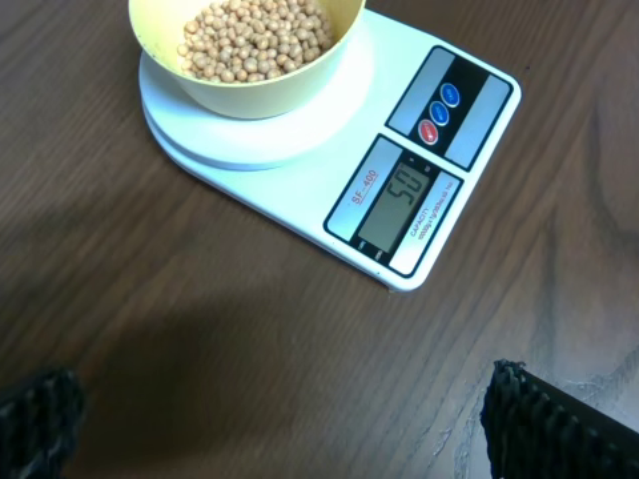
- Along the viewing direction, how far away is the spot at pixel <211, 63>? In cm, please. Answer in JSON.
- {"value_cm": 24.3}
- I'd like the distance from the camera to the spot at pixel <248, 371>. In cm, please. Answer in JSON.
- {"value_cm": 23.2}
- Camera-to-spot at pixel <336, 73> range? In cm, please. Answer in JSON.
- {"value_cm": 24.8}
